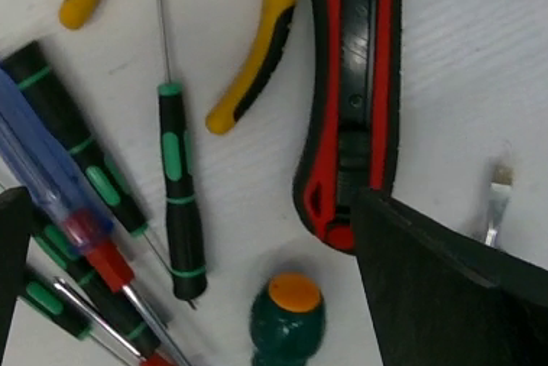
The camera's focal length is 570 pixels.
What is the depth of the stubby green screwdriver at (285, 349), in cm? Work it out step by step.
Real span ≈ 2.7 cm
Edges: (255, 349), (317, 349)
Span in the image = 317 - 255 = 62 px
Distance from the camera = focal length · real span / span in the image = 570 · 2.7 / 62 = 24.8 cm
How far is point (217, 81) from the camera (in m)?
0.24
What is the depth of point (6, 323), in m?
0.13
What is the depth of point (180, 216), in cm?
24.7
